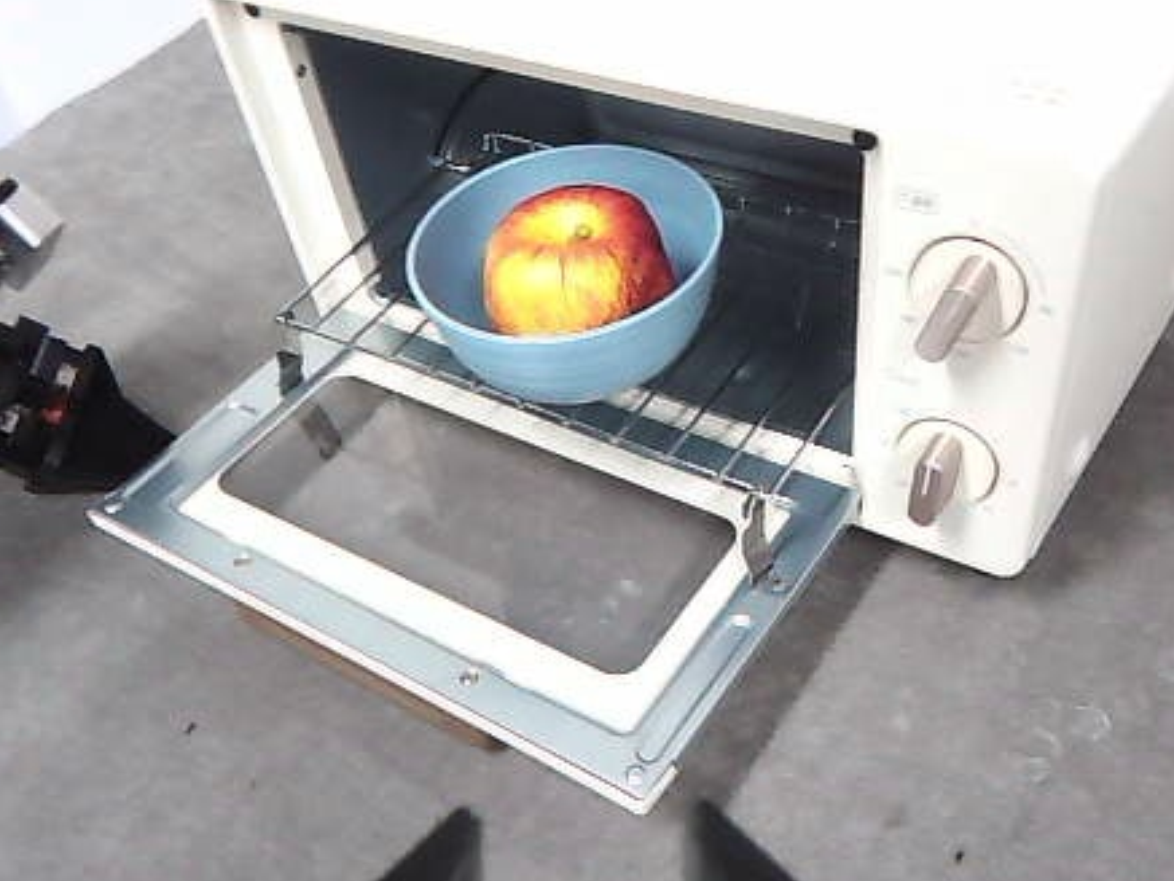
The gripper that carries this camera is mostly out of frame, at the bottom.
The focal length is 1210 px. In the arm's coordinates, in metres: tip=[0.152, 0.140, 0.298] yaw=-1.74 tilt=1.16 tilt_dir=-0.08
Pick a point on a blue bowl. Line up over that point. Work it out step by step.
Blue bowl: pixel (549, 342)
Where the gripper would land: below the picture
Gap right in the picture ≈ -0.037 m
Gap up in the picture ≈ 0.284 m
Picture right, in the arm's axes = (cos(yaw), sin(yaw)) = (cos(-1.74), sin(-1.74)) = (-0.168, -0.986)
Picture up, in the arm's axes = (-sin(yaw), cos(yaw)) = (0.986, -0.168)
Move = gap right × picture right + gap up × picture up = -0.037 × (-0.168, -0.986) + 0.284 × (0.986, -0.168) = (0.286, -0.011) m
Target = tip + move = (0.152, 0.140) + (0.286, -0.011) = (0.438, 0.129) m
Distance to move = √(0.286² + (-0.011)²) = 0.286 m
Lined up to begin with (within 0.02 m)? 0.286 ≥ 0.02, so no
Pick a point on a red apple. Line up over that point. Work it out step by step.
Red apple: pixel (578, 259)
Where the gripper would land: below the picture
Gap right in the picture ≈ -0.024 m
Gap up in the picture ≈ 0.315 m
Picture right, in the arm's axes = (cos(yaw), sin(yaw)) = (cos(-1.74), sin(-1.74)) = (-0.168, -0.986)
Picture up, in the arm's axes = (-sin(yaw), cos(yaw)) = (0.986, -0.168)
Move = gap right × picture right + gap up × picture up = -0.024 × (-0.168, -0.986) + 0.315 × (0.986, -0.168) = (0.315, -0.029) m
Target = tip + move = (0.152, 0.140) + (0.315, -0.029) = (0.467, 0.111) m
Distance to move = √(0.315² + (-0.029)²) = 0.316 m
Lined up to begin with (within 0.02 m)? 0.316 ≥ 0.02, so no
